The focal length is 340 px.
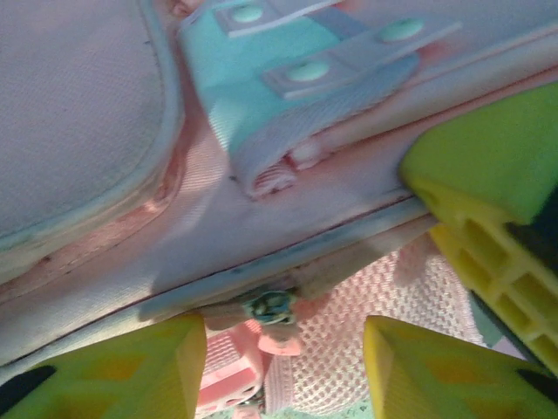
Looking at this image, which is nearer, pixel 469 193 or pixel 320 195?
pixel 469 193

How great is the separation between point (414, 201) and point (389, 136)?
19mm

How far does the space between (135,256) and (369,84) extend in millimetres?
74

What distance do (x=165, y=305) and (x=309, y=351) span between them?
0.051 m

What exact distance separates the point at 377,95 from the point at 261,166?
0.033 m

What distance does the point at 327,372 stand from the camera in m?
0.111

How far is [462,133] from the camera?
0.239 ft

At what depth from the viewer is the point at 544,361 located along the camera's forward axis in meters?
0.067

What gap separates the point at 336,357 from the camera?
0.364 ft

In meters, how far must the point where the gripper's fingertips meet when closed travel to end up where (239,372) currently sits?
0.028

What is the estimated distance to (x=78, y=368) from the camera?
2.51 inches

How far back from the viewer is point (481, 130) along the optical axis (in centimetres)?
6.9

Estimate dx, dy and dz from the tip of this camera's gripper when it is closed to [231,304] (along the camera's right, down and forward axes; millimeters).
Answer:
(-14, -9, -4)

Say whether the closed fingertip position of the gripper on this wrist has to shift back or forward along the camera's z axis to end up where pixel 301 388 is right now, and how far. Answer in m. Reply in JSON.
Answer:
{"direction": "forward", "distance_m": 0.022}

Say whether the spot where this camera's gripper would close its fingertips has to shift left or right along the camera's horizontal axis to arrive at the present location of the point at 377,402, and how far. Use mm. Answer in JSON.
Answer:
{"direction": "right", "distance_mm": 23}

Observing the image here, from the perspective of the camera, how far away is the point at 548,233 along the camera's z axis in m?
0.049

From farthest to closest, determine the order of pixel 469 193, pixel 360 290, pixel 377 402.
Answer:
pixel 360 290 → pixel 377 402 → pixel 469 193

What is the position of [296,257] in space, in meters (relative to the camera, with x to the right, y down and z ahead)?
(0.004, 0.012, 0.085)

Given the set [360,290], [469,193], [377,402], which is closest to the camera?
[469,193]

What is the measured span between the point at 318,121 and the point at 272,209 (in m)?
0.024

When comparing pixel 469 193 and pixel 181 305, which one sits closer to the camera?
pixel 469 193

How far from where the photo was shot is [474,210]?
2.40 inches

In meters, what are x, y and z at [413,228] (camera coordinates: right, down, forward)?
(0.035, 0.005, 0.088)

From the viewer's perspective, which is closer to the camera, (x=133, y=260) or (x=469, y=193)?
(x=469, y=193)

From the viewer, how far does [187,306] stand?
0.285 ft

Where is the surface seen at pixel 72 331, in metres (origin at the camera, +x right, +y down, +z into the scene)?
(-0.053, 0.032, 0.087)
